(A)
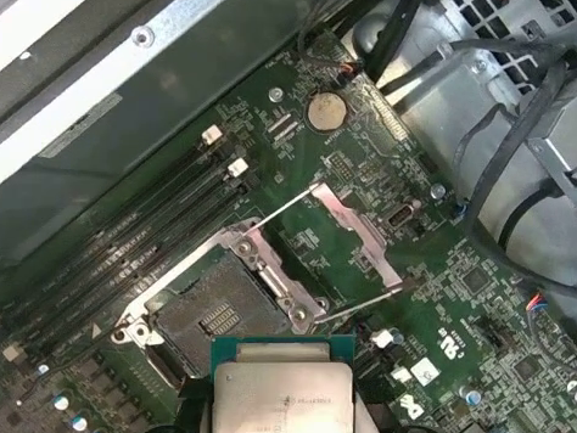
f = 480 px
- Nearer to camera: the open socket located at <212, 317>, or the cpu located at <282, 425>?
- the cpu
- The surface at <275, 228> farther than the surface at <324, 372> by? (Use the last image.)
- 11.7 cm
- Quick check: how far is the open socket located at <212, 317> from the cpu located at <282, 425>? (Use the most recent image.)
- 12.2 cm
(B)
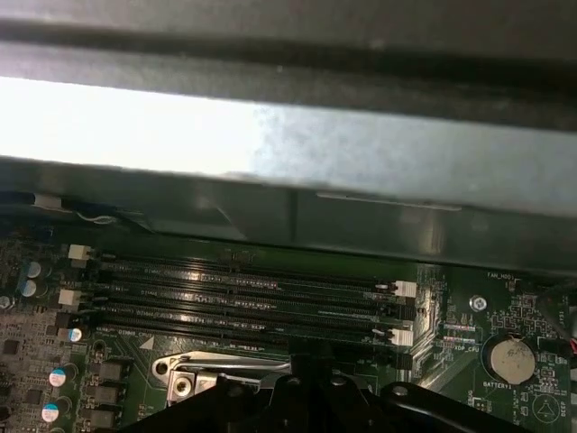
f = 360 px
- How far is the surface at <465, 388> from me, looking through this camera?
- 16.7 cm
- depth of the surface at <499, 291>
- 17.4 cm
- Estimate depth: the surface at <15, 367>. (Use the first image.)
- 25.3 cm
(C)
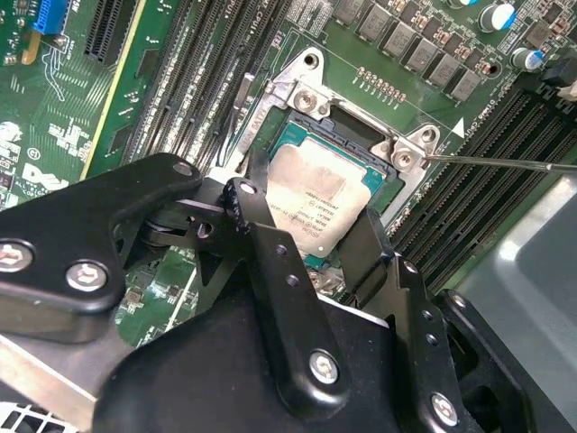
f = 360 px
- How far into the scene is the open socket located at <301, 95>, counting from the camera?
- 13.3 cm
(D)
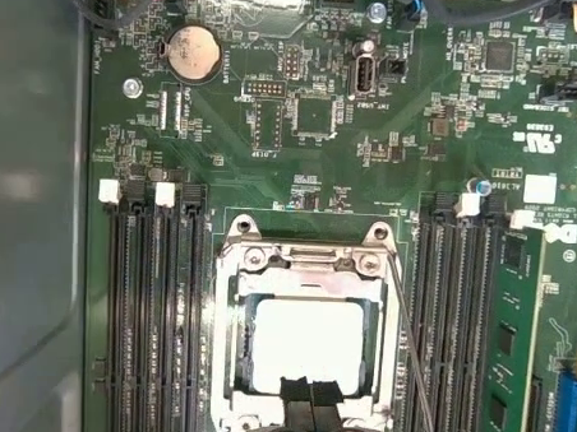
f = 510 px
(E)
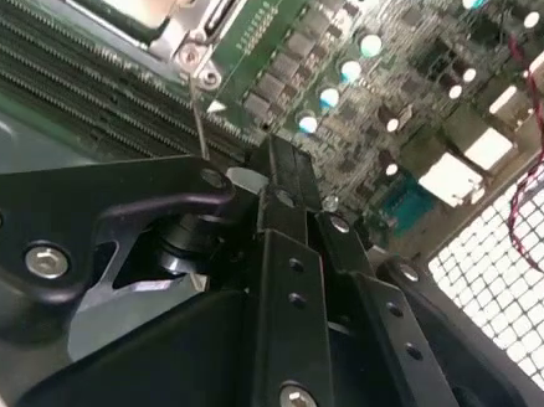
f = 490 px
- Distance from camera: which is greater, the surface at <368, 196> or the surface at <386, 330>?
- the surface at <368, 196>
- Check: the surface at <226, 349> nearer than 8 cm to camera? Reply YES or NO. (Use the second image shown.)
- NO
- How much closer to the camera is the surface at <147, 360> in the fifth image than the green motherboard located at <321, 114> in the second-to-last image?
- 13.8 cm
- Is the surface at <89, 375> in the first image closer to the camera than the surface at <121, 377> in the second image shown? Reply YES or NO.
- NO
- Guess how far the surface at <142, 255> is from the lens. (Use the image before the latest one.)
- 20.4 cm
